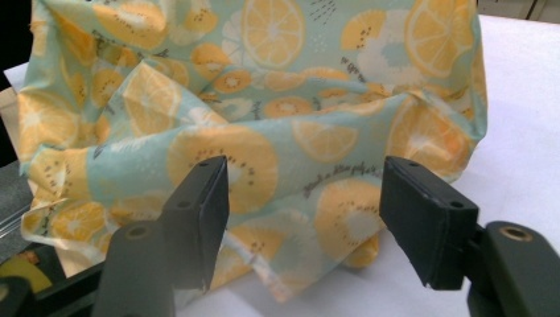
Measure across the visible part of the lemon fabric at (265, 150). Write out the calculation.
True size ≈ 23.9 cm
Edges: (20, 150), (472, 150)
Apparent size = 472 - 20 = 452 px
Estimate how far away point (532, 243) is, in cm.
6.2
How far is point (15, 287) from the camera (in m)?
0.055
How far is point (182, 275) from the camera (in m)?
0.073
